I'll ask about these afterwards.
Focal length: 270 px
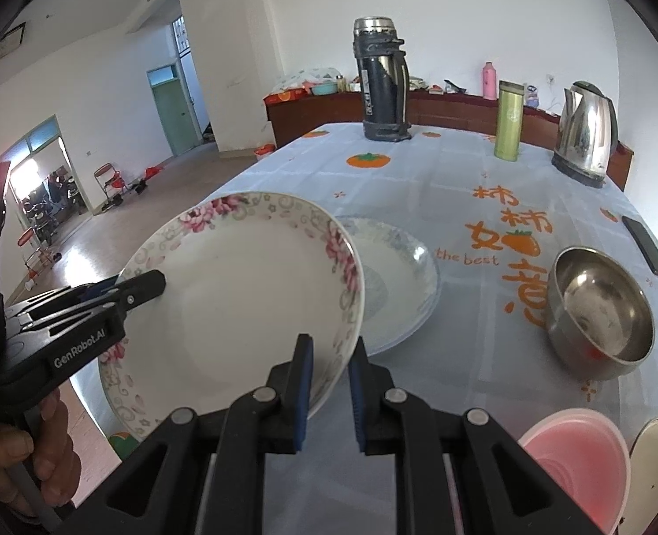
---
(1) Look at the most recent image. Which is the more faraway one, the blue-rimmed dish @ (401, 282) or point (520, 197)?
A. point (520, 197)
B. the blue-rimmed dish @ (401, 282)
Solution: A
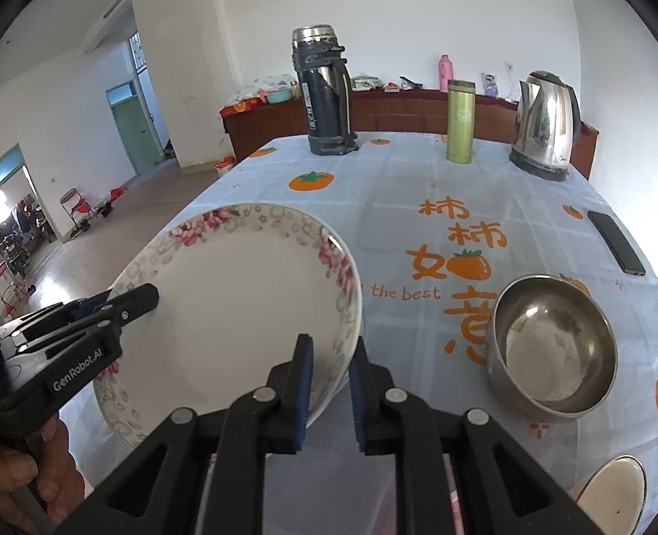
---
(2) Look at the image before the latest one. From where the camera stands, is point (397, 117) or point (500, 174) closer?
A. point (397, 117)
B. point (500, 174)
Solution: B
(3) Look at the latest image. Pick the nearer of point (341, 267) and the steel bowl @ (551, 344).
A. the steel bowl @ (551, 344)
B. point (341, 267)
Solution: B
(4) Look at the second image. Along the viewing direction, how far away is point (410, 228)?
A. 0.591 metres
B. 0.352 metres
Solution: B
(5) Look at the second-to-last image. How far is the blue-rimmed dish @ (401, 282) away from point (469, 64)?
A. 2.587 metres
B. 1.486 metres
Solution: A
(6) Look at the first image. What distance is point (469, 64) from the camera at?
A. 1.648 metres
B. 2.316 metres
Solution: A
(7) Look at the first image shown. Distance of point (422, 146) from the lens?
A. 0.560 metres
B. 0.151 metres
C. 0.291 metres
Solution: A
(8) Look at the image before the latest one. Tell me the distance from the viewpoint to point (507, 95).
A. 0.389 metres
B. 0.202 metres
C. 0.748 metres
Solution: A
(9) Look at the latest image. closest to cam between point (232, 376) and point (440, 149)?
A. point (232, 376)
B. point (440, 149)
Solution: A
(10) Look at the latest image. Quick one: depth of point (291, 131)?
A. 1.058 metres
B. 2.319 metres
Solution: B
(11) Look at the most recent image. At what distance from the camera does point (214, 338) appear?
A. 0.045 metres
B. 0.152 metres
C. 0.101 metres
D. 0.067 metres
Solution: B
